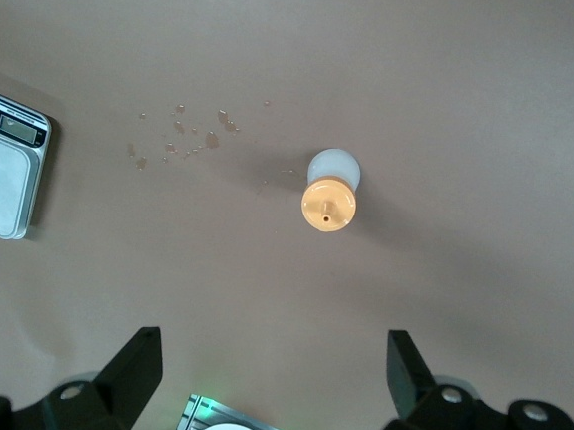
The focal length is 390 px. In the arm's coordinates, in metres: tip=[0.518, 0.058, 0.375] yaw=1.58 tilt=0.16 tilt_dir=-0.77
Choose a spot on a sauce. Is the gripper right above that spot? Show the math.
Sauce: at (329, 195)
Where the gripper would land: (315, 207)
Gap right in the picture ≈ 0.013 m
Gap up in the picture ≈ 0.013 m
Picture right, in the arm's axes = (cos(yaw), sin(yaw)) = (cos(1.58), sin(1.58)) = (-0.009, 1.000)
Picture up, in the arm's axes = (-sin(yaw), cos(yaw)) = (-1.000, -0.009)
Move = gap right · picture right + gap up · picture up = 0.013 · (-0.009, 1.000) + 0.013 · (-1.000, -0.009) = (-0.013, 0.013) m
Target = tip + move = (0.518, 0.058) + (-0.013, 0.013) = (0.505, 0.071) m
Distance to move = √((-0.013)² + 0.013²) = 0.018 m
Lined up (within 0.02 m)? 0.018 < 0.02, so yes
